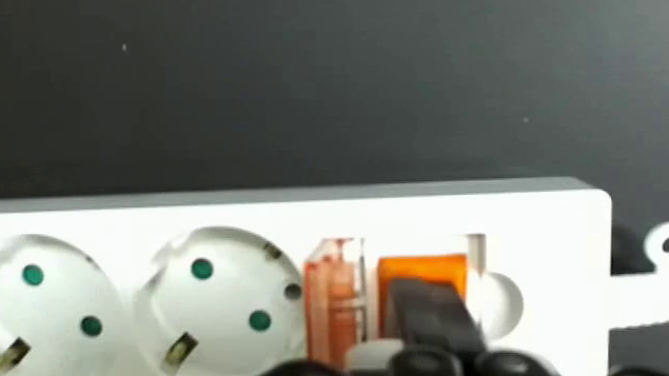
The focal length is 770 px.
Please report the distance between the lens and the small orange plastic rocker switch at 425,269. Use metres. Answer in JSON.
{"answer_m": 0.174}
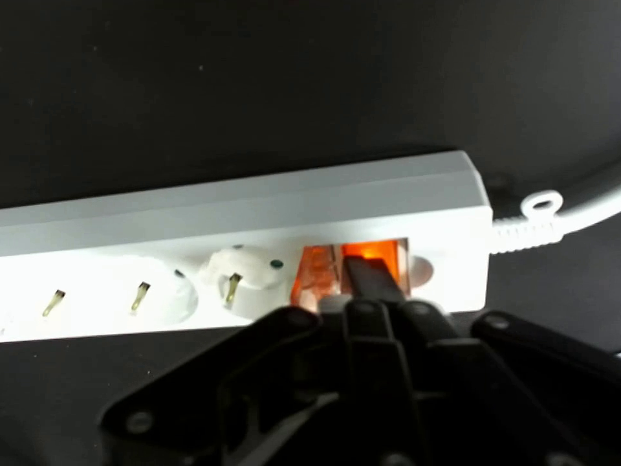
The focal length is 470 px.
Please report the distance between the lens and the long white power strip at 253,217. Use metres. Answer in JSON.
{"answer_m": 0.173}
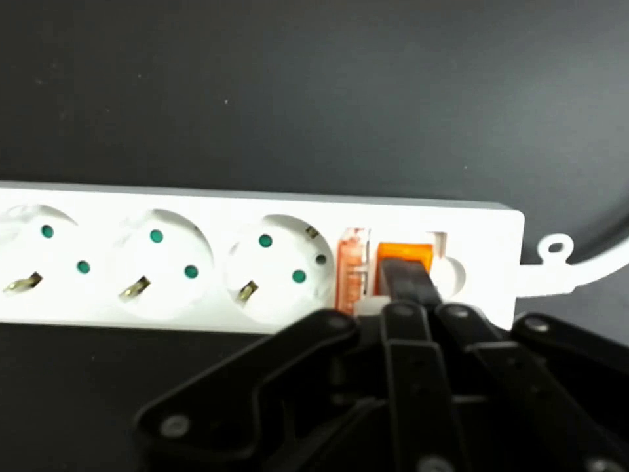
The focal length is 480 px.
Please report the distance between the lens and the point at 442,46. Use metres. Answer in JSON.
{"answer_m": 0.203}
